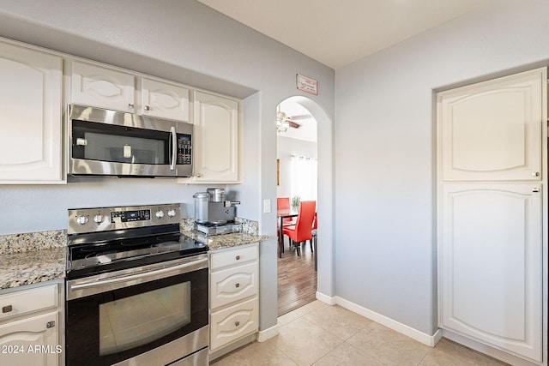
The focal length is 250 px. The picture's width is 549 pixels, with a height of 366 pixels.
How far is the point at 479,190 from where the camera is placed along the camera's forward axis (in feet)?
6.50

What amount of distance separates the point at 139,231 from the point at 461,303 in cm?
269

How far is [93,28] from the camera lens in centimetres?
147

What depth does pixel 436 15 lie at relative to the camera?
1.99 metres

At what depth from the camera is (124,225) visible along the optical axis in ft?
6.48

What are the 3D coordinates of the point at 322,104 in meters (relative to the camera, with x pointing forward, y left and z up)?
(2.77, -0.53, 0.86)

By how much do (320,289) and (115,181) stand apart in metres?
2.40

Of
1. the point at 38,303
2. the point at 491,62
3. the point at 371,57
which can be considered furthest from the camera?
the point at 371,57

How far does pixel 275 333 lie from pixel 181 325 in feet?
3.08

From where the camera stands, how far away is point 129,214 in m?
2.01

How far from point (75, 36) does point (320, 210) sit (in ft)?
8.38

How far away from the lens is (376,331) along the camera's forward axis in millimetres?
2348

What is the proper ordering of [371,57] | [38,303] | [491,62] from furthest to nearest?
1. [371,57]
2. [491,62]
3. [38,303]

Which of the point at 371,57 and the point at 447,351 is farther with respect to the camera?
the point at 371,57

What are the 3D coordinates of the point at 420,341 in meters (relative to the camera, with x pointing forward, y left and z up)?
(2.17, -1.26, -1.36)

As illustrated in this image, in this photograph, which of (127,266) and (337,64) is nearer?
(127,266)

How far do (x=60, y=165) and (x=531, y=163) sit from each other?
10.3ft

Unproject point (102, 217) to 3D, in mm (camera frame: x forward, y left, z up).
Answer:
(1886, 1282, -256)

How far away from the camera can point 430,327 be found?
2.13 metres

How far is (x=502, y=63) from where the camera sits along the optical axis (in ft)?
5.89

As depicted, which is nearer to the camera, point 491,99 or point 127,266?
point 127,266

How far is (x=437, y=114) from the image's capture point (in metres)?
2.20

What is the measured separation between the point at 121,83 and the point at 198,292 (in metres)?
1.57
